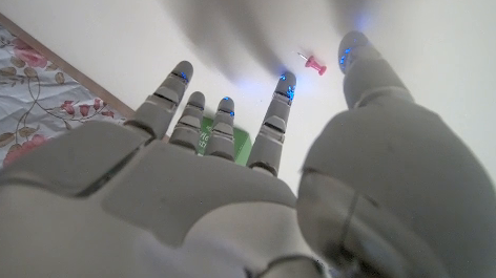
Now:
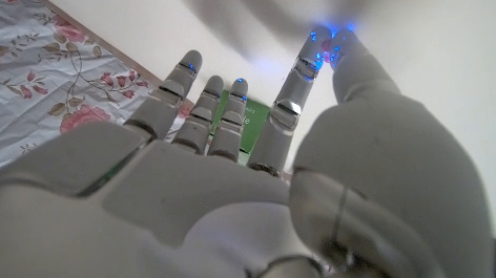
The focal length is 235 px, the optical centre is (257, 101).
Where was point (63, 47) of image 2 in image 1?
[20, 72]
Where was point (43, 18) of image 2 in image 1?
[1, 41]
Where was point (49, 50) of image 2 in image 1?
[3, 75]
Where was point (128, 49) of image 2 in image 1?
[97, 72]
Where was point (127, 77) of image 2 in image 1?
[91, 105]
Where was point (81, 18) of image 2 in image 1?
[47, 37]
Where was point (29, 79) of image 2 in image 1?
out of view
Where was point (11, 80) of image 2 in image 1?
out of view
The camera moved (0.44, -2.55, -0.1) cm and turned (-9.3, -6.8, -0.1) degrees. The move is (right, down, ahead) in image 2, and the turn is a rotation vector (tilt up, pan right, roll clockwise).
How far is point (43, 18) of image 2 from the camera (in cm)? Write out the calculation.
Same point in image 1: (1, 41)
Lens distortion: small, but non-square pixels can throw off triangulation
Depth ≈ 47.6 cm
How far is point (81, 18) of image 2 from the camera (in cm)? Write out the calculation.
Same point in image 1: (47, 37)
Lens distortion: small, but non-square pixels can throw off triangulation
Depth ≈ 35.6 cm
